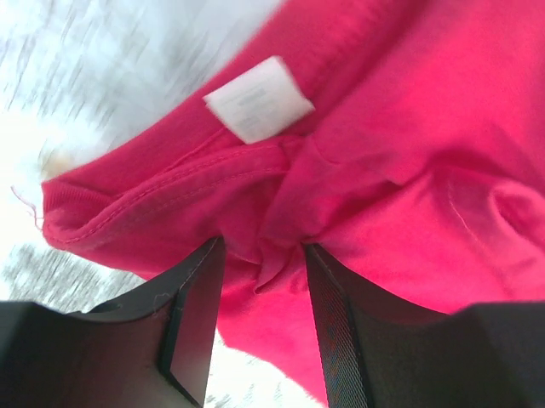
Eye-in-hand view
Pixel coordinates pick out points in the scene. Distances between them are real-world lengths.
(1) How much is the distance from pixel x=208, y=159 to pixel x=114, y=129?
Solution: about 3.7 centimeters
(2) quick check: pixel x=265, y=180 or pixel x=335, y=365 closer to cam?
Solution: pixel x=335, y=365
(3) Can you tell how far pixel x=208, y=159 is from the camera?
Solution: about 12.4 centimeters
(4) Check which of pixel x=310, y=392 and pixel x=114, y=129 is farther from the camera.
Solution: pixel x=310, y=392
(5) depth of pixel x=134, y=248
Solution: about 14.2 centimeters
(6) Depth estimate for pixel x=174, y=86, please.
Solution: about 11.5 centimeters
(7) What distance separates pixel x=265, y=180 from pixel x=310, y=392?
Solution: about 15.9 centimeters
